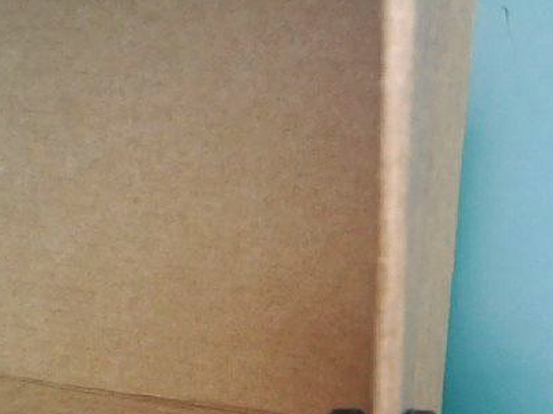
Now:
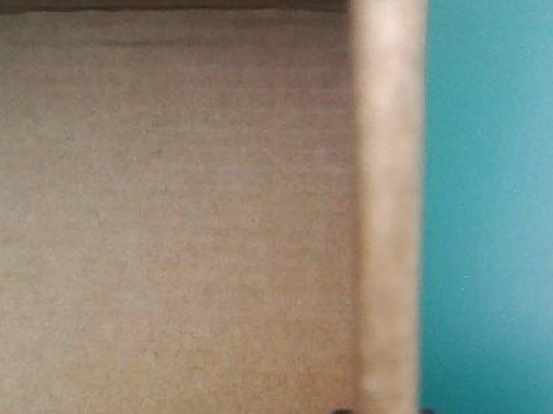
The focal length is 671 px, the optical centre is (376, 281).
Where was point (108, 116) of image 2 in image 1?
out of view
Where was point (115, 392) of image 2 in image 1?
out of view
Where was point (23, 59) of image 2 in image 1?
out of view
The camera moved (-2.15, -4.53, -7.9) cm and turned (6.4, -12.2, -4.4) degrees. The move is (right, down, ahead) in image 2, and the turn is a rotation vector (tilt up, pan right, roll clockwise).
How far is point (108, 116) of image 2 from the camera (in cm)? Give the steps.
Same point in image 1: out of view, so can't triangulate
Depth ≈ 15.5 cm
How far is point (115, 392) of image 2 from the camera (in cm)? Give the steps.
Same point in image 1: out of view, so can't triangulate
Depth ≈ 16.2 cm
